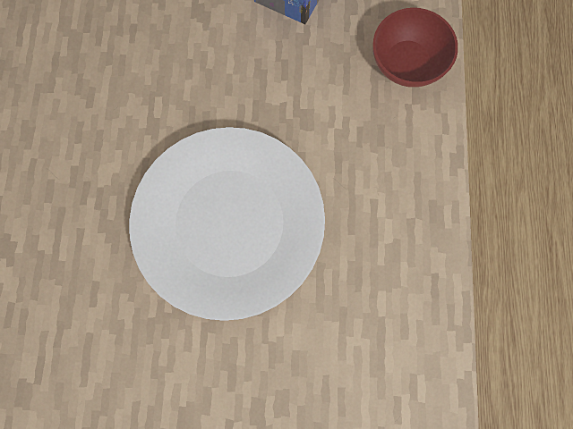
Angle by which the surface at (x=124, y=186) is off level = 0 deg
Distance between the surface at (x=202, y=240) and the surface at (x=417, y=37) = 36.0 cm
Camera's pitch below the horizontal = 79 deg
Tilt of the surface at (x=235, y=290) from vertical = 67 deg
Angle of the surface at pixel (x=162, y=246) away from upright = 67 deg
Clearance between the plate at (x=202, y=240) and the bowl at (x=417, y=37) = 13.9 cm
